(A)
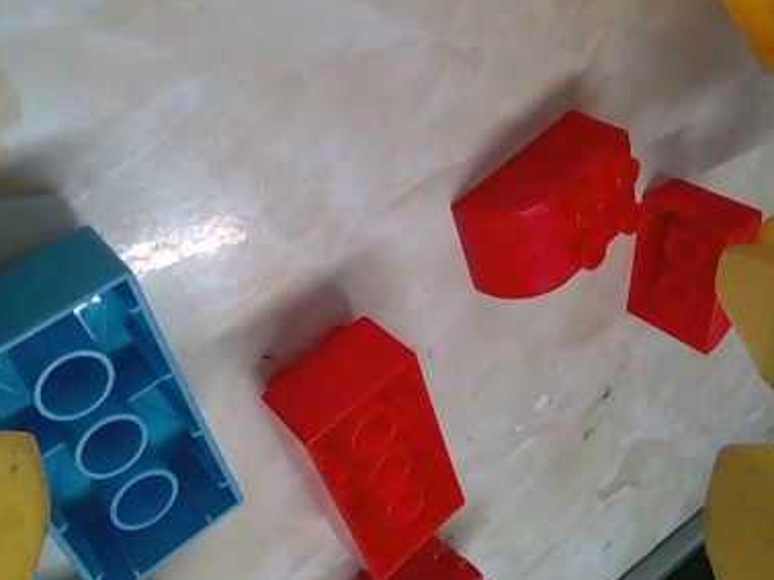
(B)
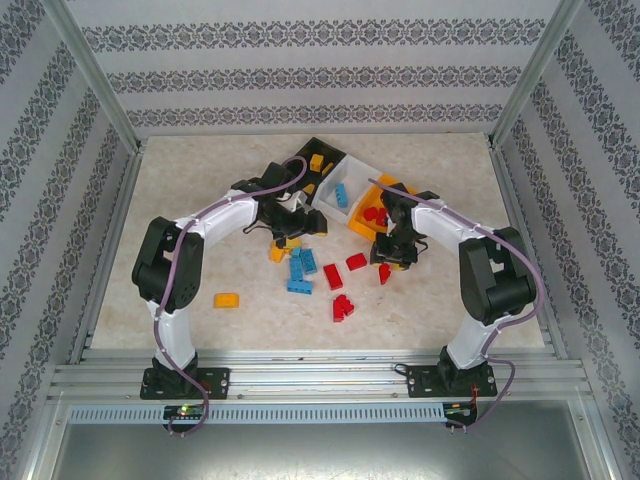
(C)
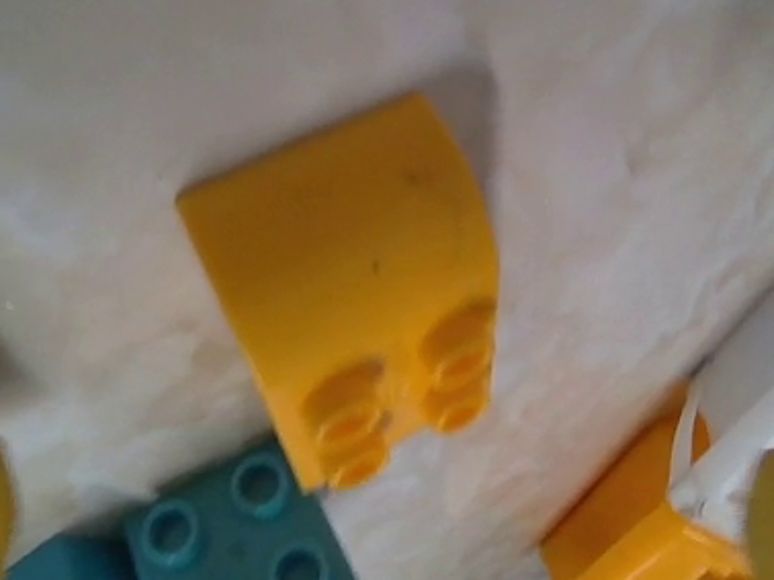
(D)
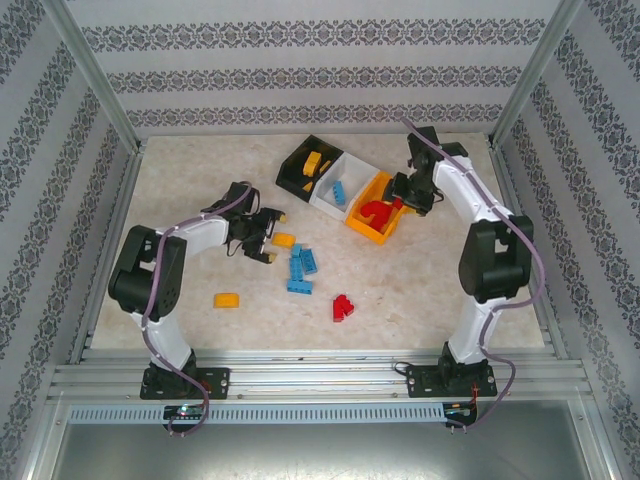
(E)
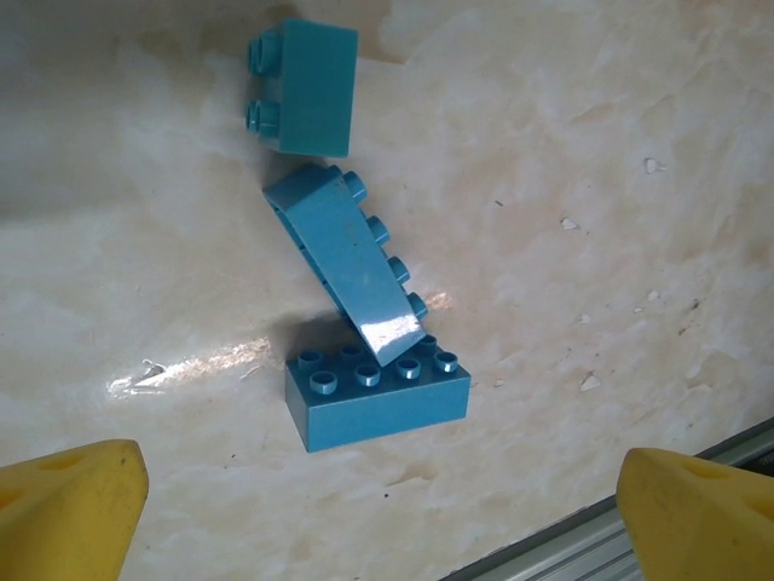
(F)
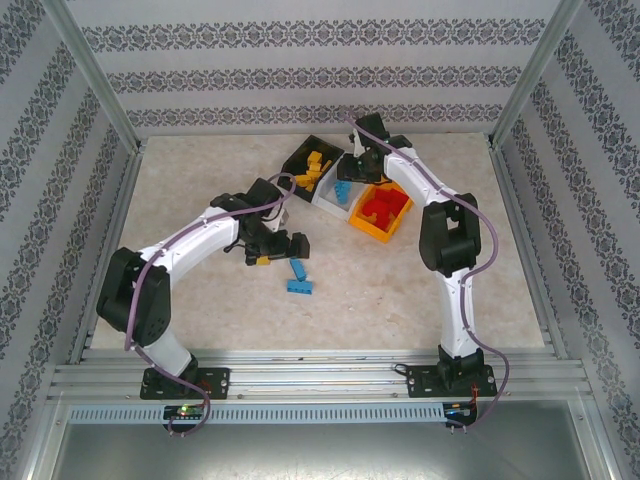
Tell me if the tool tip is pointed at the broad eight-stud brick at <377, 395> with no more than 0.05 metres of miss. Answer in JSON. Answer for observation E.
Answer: {"estimate": true}
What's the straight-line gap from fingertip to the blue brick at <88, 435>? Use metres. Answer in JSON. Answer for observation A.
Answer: {"estimate_m": 0.066}
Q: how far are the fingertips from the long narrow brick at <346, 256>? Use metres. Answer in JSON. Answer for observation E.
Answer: {"estimate_m": 0.067}
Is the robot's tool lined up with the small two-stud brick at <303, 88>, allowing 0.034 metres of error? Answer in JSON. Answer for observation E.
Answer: {"estimate": false}
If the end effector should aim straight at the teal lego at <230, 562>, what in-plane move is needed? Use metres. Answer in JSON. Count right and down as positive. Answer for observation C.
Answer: {"right_m": -0.024, "down_m": 0.039}
